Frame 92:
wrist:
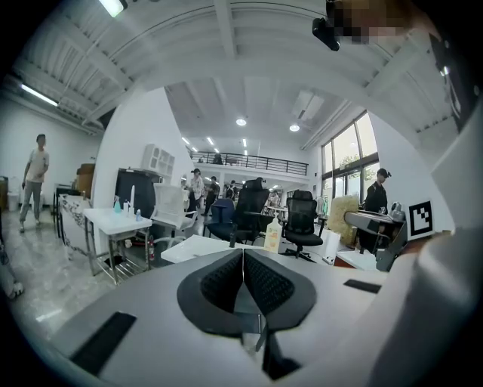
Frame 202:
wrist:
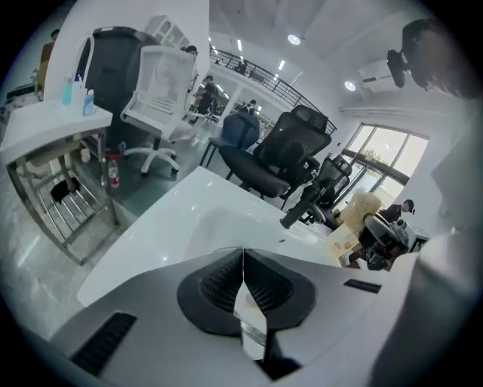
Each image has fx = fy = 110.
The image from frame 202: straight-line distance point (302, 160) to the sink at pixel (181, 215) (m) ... 0.98
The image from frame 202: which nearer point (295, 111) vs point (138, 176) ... point (138, 176)
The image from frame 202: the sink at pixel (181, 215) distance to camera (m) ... 0.21
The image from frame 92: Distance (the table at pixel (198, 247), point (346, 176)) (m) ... 5.37
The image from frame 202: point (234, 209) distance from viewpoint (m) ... 0.31
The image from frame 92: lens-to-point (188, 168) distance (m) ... 4.43
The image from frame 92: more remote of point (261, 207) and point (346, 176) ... point (346, 176)
